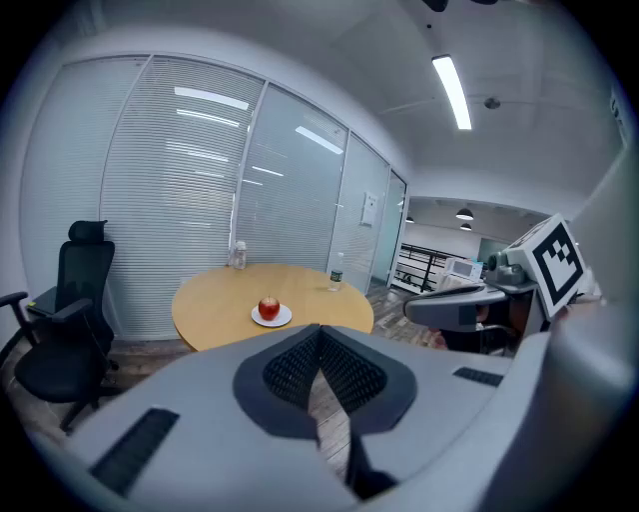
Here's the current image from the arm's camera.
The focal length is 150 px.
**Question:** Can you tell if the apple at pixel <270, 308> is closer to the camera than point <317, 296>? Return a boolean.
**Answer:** true

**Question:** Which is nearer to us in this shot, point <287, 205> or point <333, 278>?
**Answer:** point <333, 278>

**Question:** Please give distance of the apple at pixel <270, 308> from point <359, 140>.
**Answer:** approximately 87 inches

